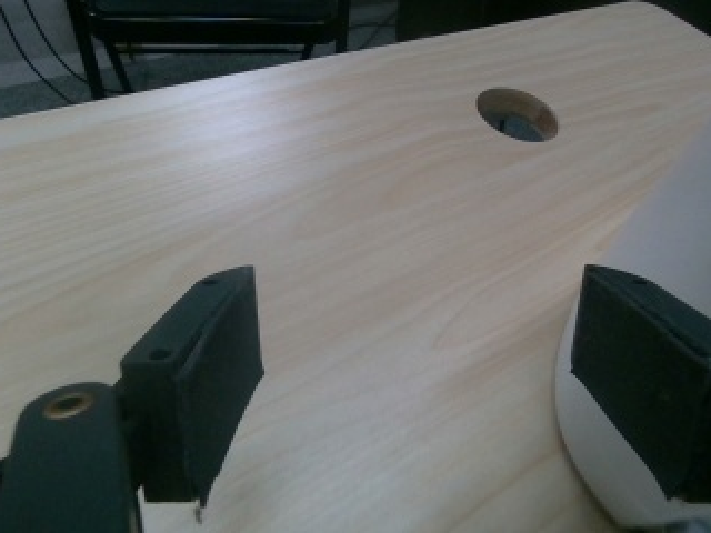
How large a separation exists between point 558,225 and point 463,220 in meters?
0.048

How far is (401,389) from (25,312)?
129mm

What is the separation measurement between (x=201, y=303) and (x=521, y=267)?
158mm

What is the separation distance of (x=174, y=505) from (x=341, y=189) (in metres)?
0.139

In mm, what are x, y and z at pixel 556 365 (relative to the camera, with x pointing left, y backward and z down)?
(-75, -177, 37)

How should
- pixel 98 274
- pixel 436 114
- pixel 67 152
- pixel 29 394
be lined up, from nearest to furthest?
1. pixel 29 394
2. pixel 98 274
3. pixel 67 152
4. pixel 436 114

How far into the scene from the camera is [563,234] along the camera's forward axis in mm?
223

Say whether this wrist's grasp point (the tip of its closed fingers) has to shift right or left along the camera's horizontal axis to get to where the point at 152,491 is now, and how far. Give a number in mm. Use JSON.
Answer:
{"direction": "left", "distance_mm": 42}

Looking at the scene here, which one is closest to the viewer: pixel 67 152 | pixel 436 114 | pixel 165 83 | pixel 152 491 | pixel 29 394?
pixel 152 491

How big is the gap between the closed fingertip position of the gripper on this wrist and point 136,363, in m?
0.064

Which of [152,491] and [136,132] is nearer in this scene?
[152,491]

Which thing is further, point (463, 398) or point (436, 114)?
point (436, 114)

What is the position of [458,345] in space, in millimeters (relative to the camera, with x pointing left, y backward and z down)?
(-39, -180, 29)

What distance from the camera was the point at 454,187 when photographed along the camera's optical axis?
0.231 m

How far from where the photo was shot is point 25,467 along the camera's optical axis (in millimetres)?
55

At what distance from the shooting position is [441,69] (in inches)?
11.50

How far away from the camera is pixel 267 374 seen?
0.162m

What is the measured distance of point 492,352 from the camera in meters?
0.180

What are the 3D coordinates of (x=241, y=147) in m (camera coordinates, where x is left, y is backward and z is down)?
(0.053, -0.226, -0.055)

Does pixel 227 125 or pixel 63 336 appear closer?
pixel 63 336

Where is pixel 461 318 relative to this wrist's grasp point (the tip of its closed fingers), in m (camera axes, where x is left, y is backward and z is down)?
(-0.028, -0.074, 0.013)

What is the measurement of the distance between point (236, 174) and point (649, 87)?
28.5 centimetres

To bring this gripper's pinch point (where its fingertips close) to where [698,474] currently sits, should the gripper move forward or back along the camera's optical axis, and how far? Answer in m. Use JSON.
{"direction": "back", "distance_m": 0.046}

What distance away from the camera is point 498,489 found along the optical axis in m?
0.151

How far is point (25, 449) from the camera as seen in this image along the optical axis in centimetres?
5.7

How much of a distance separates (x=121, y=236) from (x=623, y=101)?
30.3 centimetres

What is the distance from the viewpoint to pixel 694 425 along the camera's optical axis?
0.067 metres
